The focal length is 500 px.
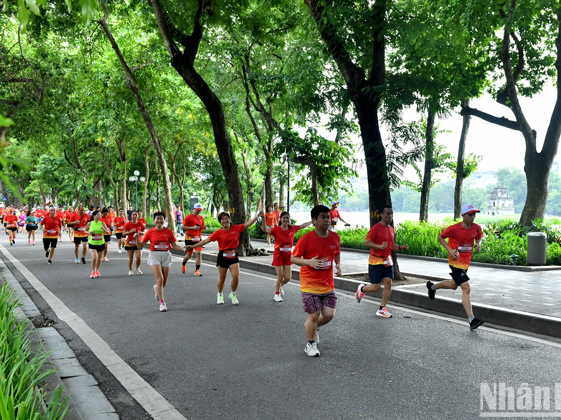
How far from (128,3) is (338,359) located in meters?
18.6

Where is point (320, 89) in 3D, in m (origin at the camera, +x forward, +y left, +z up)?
(12.38, -0.99, 2.98)

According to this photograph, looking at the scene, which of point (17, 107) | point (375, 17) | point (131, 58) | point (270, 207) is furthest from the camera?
point (131, 58)

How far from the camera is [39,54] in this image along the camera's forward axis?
54.5 feet

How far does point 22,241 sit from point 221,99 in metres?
13.7

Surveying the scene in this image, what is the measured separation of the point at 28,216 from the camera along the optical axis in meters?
25.2

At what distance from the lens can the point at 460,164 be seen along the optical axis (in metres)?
21.4

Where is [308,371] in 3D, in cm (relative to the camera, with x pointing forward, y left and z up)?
(520, -29, -168)

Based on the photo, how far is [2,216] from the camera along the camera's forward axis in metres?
46.0

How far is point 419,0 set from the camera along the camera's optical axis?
14.2 m

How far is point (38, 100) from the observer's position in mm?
16758

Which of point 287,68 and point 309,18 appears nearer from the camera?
point 309,18

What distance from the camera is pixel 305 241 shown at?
5818 mm

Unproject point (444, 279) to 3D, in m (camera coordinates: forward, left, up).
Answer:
(11.22, -3.71, -1.57)

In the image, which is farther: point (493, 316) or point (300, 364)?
point (493, 316)

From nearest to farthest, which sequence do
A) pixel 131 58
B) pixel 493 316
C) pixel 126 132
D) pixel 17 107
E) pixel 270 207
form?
pixel 493 316 < pixel 17 107 < pixel 270 207 < pixel 131 58 < pixel 126 132

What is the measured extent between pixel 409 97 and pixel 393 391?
724 centimetres

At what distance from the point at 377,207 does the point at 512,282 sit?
331 cm

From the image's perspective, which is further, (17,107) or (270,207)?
(270,207)

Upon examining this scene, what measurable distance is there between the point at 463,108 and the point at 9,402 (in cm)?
1925

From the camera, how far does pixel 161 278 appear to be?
8748mm

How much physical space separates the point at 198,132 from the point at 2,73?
1661 centimetres

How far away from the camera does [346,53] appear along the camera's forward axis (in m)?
11.3
